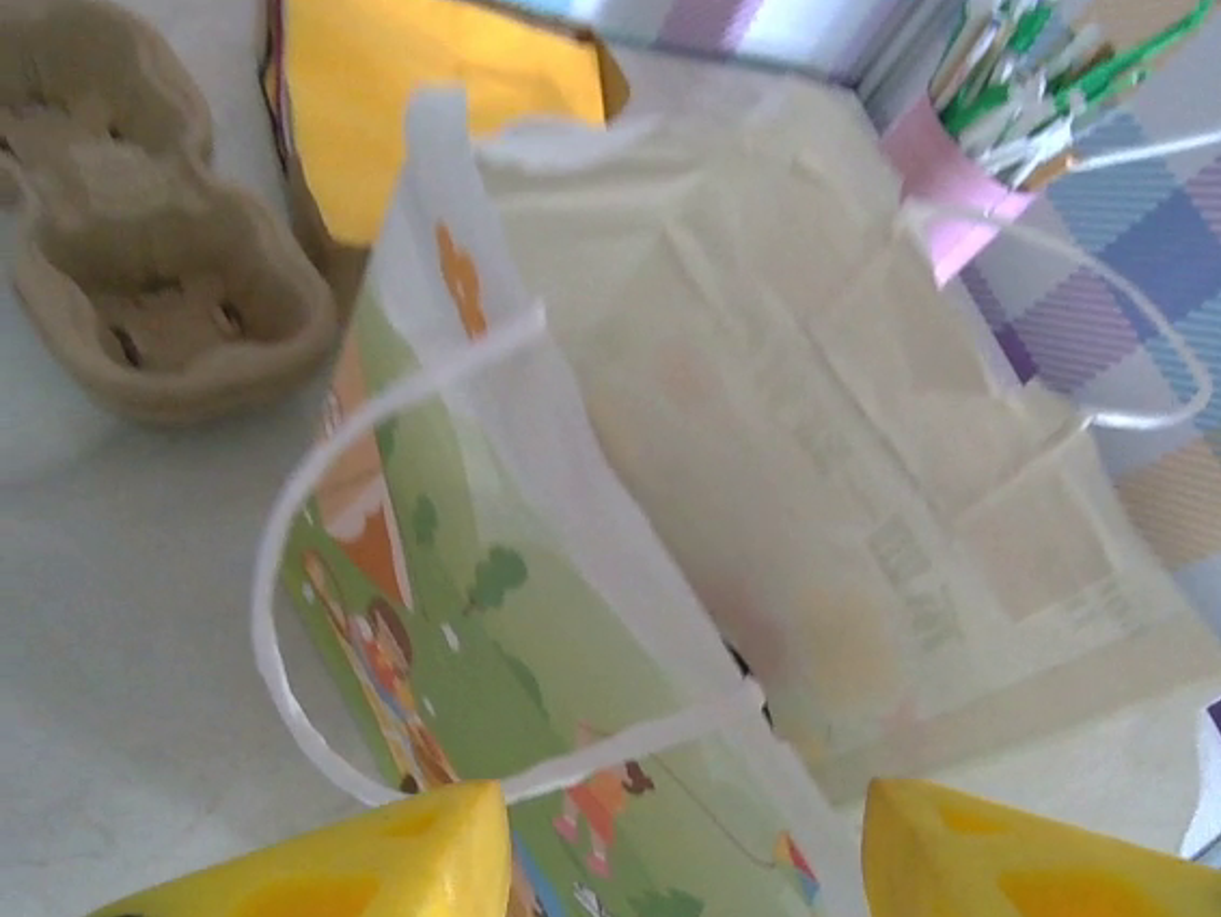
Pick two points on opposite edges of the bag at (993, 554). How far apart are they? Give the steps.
Physical span ≈ 22.6 cm
Edge pixels: (721, 121), (1175, 843)
Span in the image = √((1175 - 721)² + (843 - 121)²) = 853 px
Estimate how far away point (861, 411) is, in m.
0.271
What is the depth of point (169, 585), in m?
0.343
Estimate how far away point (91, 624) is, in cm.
32.4
